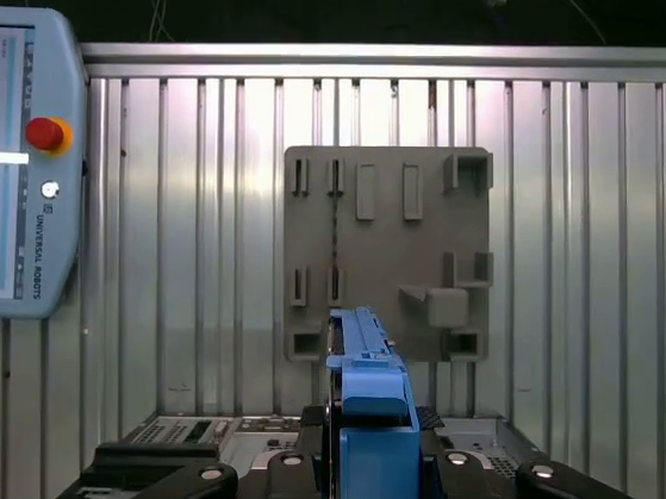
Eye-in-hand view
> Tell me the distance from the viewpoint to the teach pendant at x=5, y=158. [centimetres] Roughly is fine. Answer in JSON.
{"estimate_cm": 45}
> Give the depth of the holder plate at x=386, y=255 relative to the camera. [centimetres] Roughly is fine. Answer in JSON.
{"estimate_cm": 48}
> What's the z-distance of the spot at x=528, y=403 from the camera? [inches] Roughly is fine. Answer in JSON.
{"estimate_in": 19}
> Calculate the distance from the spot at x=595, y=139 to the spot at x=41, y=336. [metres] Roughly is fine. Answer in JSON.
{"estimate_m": 0.61}
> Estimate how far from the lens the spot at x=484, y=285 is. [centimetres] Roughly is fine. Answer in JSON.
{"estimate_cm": 44}
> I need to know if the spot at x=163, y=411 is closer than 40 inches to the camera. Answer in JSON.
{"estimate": true}
